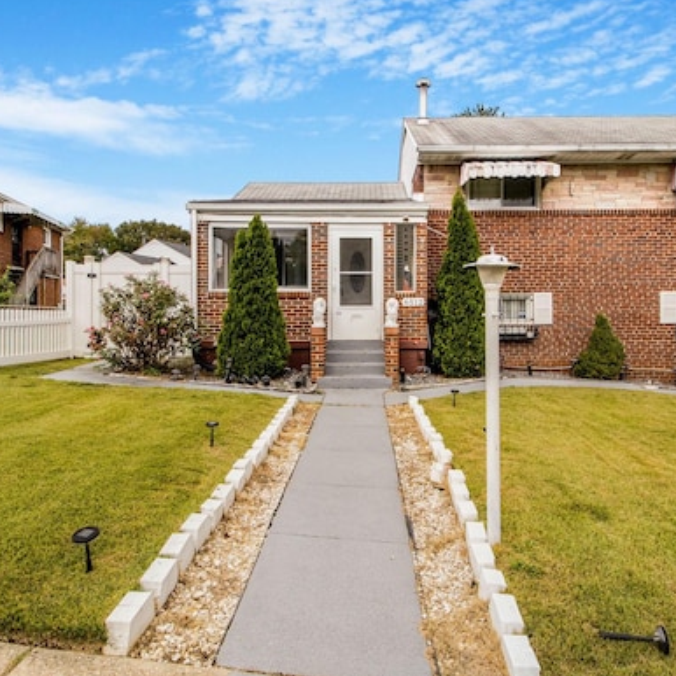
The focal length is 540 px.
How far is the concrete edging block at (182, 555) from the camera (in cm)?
355.1
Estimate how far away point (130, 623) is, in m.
2.715
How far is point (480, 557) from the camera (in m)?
3.586
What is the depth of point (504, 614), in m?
2.902
